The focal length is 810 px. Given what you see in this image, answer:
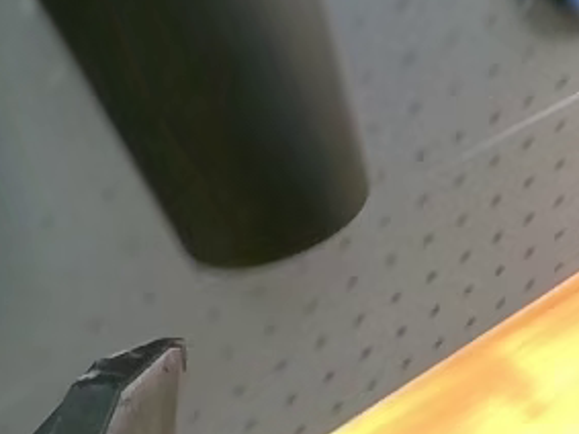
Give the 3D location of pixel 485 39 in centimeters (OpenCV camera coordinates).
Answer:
(9.3, -8.3, 38.5)

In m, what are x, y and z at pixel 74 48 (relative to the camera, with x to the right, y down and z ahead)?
(-0.052, -0.041, 0.208)

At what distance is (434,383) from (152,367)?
1.177 feet

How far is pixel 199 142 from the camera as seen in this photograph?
0.683 feet

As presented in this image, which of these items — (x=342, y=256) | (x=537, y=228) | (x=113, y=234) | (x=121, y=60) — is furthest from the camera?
(x=537, y=228)

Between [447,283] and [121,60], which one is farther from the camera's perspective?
[447,283]

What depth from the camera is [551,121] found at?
432 millimetres

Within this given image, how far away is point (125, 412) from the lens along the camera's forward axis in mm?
98

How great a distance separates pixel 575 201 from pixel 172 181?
322mm

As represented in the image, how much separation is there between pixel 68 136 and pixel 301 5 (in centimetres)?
12.3

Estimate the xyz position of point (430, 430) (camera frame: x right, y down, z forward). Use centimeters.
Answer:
(7.6, 11.5, 41.8)

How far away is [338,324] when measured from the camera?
40.3cm

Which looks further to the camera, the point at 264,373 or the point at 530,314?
the point at 530,314

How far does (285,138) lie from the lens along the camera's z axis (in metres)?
0.21

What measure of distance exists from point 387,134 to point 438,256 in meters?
0.08

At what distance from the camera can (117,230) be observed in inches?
12.55

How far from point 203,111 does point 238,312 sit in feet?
0.58

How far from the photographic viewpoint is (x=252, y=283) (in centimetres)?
36.4

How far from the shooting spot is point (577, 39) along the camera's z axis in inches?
16.51

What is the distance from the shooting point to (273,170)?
21.3 cm

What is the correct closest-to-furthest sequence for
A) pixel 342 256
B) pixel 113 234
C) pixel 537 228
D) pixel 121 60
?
1. pixel 121 60
2. pixel 113 234
3. pixel 342 256
4. pixel 537 228

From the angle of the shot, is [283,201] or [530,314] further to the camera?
[530,314]

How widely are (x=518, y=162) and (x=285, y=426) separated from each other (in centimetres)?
18.8
